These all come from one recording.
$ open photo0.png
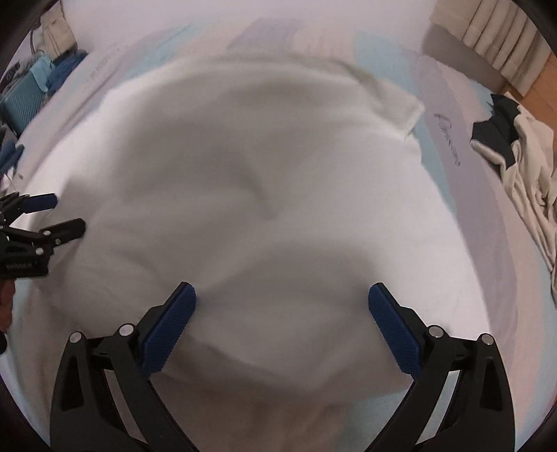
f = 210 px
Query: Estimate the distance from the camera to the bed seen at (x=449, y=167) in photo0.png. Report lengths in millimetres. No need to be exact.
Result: 260 mm.
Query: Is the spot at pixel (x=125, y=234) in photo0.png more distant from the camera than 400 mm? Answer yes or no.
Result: No.
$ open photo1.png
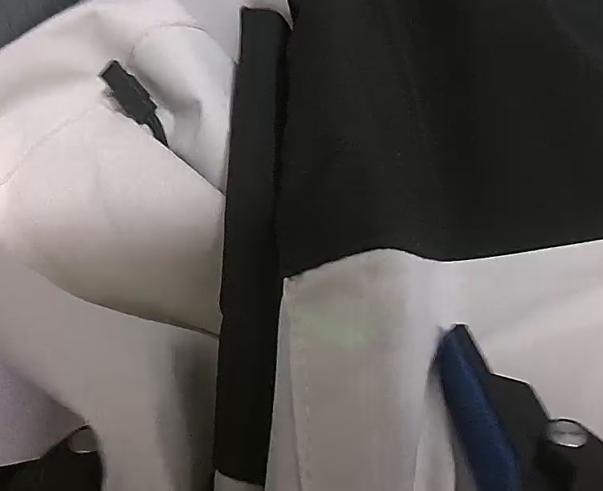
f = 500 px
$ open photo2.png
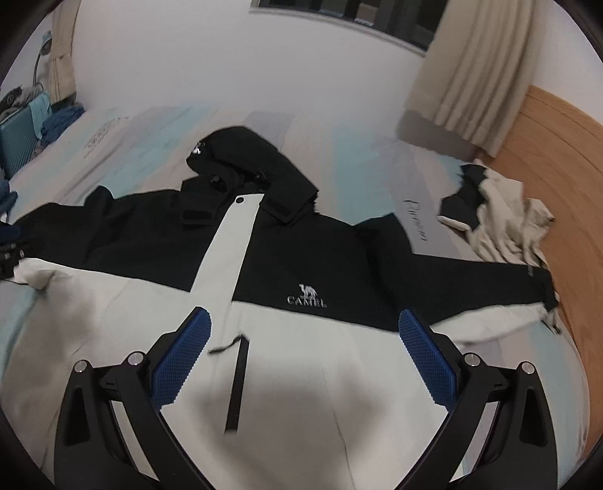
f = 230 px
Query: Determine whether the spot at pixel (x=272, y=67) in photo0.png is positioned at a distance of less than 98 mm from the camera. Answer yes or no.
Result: No.
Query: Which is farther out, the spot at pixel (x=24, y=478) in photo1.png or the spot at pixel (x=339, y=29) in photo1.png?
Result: The spot at pixel (x=339, y=29) in photo1.png.
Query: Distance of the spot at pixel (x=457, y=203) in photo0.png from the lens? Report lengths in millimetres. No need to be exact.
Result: 231 mm.
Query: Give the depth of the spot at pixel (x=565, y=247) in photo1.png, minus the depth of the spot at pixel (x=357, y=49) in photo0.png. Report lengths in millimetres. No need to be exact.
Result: -217 mm.
